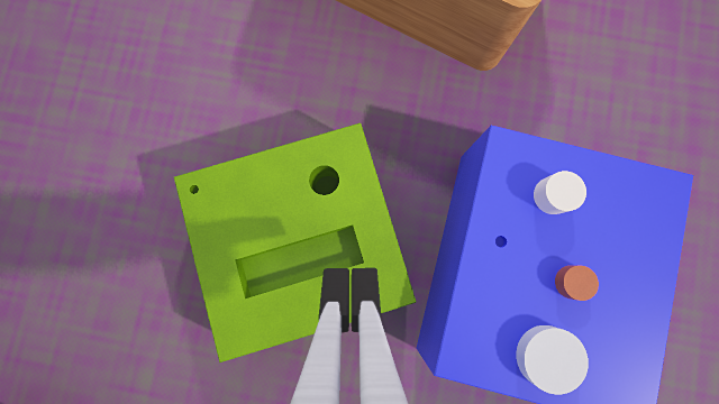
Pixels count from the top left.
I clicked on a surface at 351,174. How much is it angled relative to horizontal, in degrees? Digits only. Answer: 0
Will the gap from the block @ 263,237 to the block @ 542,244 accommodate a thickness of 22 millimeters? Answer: No.
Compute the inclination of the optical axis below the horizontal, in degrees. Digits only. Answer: 82
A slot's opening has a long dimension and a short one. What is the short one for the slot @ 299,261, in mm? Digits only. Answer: 19
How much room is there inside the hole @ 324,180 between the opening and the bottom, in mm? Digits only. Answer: 28
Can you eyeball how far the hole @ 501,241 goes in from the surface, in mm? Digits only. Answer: 4
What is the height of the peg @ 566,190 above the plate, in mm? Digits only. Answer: 13
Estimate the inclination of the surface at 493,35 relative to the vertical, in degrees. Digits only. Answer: 0
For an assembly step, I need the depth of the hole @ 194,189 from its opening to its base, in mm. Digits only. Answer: 5
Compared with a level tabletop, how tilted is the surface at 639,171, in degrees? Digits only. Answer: 0
